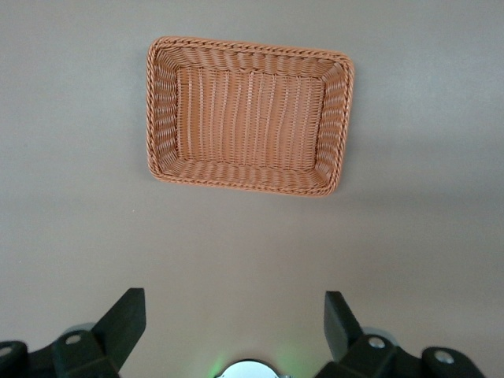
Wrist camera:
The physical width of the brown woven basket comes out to 9.6 inches.
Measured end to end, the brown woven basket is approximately 13.6 inches.
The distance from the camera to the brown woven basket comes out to 22.8 inches.
